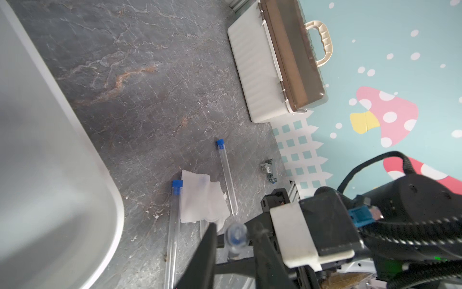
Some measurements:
- How far in front of the end effector tip, along its axis, is the white wipe? A rough figure will do.
- 6 inches
- How much do the fingers need to go left or right to get in line with the white wipe?
[A] 2 inches to the left
[B] 2 inches to the right
- A
